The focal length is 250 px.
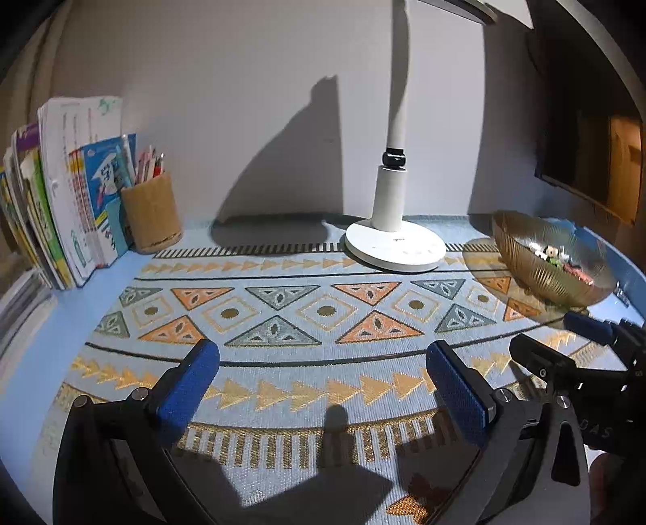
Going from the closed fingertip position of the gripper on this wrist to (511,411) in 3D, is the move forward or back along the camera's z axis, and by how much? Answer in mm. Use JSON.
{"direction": "back", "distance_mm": 79}

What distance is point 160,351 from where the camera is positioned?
0.189m

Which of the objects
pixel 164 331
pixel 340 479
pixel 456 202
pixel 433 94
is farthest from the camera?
pixel 456 202

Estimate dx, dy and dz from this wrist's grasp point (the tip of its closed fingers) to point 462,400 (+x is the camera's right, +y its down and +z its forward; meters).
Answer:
(0.052, 0.013, -0.060)

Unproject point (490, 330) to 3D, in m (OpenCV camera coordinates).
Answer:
(0.185, 0.066, 0.217)

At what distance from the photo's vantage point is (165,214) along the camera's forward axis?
13.61 inches

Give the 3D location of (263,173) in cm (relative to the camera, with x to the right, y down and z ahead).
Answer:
(-9.7, -16.6, 39.8)

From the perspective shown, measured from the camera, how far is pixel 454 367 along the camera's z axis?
0.083 metres

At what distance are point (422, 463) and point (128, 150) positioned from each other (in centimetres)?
52.1

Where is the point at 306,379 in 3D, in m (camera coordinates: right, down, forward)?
(-0.010, 0.086, 0.180)

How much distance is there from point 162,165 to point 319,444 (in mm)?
429

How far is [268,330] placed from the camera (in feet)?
0.737

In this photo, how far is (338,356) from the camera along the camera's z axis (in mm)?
200

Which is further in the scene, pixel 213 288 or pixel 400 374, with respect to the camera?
pixel 213 288

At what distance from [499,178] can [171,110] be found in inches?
26.15

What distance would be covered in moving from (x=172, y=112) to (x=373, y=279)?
438 millimetres

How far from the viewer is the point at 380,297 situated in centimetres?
27.0

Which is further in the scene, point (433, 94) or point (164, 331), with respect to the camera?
point (433, 94)

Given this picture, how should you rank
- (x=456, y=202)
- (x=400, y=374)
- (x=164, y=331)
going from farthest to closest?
(x=456, y=202) > (x=164, y=331) > (x=400, y=374)

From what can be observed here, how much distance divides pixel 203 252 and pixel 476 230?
52.3 centimetres

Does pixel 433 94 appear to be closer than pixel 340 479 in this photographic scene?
No

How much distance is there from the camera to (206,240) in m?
0.384

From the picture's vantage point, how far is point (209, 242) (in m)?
0.379

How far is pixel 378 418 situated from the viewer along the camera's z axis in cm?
14.9

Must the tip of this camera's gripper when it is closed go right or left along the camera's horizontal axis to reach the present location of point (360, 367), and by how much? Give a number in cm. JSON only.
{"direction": "right", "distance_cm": 3.4}

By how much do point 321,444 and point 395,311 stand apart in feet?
0.514

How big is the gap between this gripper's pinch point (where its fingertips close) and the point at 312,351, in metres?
0.083
